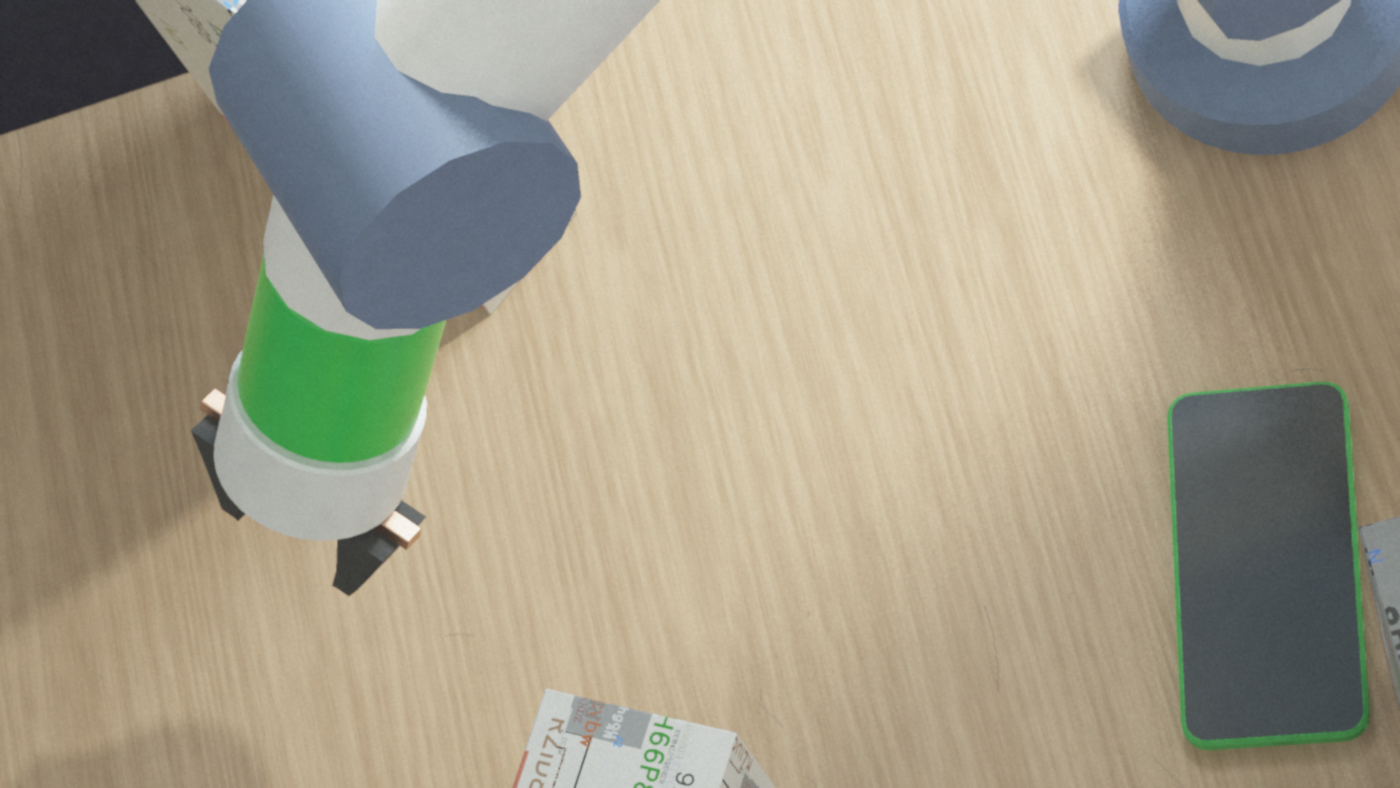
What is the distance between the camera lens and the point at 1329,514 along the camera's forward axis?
1485 mm

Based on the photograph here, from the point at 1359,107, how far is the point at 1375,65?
2.0cm

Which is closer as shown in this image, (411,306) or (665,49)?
(411,306)

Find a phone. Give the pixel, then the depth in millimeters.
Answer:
[1267, 567], 1482 millimeters

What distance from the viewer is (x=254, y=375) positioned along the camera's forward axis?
1386 mm

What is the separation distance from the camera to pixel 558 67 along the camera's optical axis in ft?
4.158

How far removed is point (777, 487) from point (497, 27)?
35.6 centimetres

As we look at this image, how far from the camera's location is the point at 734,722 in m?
1.518

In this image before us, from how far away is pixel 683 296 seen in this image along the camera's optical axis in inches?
63.03

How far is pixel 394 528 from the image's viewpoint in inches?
56.83

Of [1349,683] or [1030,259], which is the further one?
[1030,259]

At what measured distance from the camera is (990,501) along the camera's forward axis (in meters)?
1.530

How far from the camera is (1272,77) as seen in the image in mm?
1538

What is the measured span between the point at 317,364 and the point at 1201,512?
0.373m

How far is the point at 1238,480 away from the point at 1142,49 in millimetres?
190

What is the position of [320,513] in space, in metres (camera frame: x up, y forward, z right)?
(-0.045, 1.416, -0.144)

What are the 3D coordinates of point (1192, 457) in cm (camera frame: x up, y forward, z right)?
(-2.6, 150.8, 19.9)

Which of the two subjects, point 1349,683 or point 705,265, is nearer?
point 1349,683
